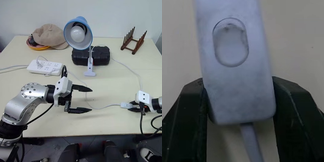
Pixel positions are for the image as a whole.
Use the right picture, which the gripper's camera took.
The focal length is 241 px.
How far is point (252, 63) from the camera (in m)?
0.081
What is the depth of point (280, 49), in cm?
10.9
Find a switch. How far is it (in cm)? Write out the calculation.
Location: (232, 45)
Edges: (214, 45), (246, 40)
Size in pixels = √((246 - 214)² + (45 - 40)²) = 32 px
Real size ≈ 1.1 cm
Depth = focal length · real size / size in pixels = 241 · 1.1 / 32 = 8.3 cm
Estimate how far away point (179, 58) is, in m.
0.107
